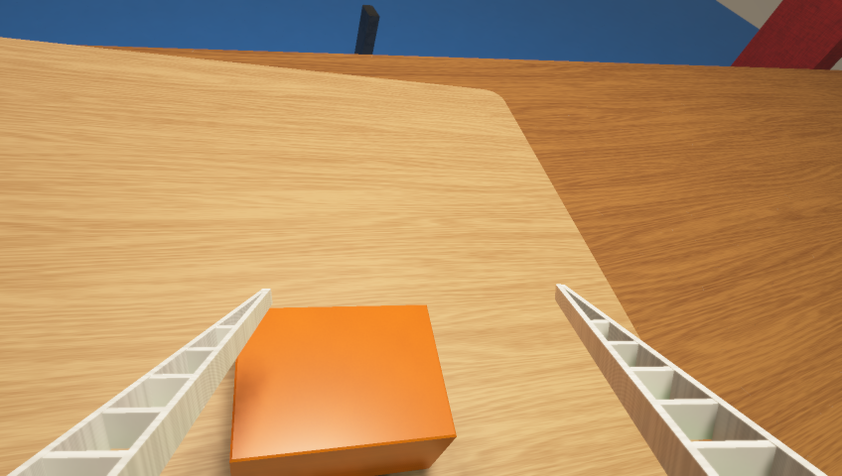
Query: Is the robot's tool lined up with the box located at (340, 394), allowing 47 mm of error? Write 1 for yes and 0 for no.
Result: 0
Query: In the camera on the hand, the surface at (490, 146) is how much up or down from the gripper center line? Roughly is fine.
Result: up by 22 mm
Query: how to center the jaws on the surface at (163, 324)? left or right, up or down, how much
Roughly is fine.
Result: left by 126 mm, down by 46 mm
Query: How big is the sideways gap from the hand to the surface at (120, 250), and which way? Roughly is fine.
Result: left by 160 mm
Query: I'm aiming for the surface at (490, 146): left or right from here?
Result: right
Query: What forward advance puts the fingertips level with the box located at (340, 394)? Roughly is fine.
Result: 19 mm
